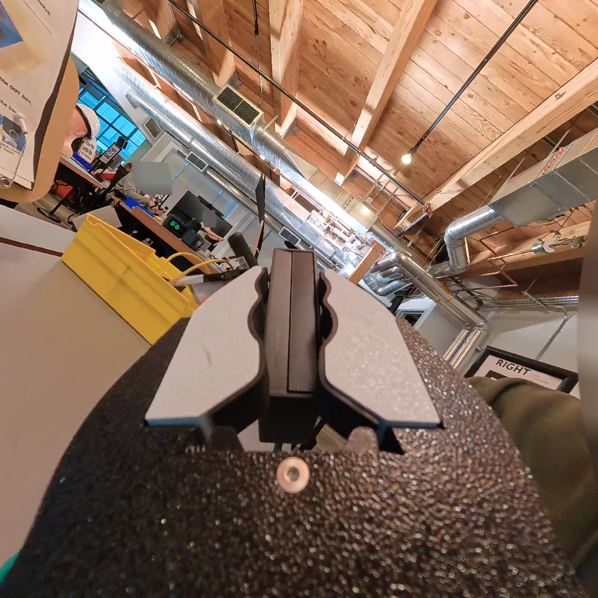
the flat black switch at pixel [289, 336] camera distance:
0.11 meters.
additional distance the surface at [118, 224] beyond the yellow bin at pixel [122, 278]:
2.65 meters.
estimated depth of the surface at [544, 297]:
3.01 meters.
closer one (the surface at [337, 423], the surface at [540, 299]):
The surface at [337, 423].
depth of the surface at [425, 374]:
0.07 meters.
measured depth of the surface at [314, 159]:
4.46 meters.
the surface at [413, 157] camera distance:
3.36 meters.
